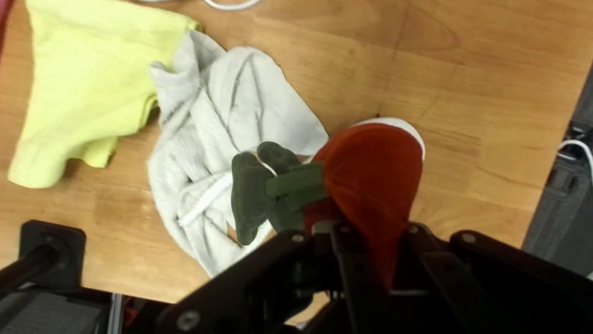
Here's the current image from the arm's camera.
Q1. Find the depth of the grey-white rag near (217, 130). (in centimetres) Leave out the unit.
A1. 37.6

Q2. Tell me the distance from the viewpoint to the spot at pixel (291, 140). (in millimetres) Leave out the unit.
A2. 405

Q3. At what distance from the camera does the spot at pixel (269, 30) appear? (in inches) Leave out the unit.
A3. 15.2

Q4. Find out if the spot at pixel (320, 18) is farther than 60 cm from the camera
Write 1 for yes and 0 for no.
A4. 0

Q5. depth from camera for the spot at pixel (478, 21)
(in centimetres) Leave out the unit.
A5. 38.5

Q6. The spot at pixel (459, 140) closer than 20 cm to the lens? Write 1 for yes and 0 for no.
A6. 0

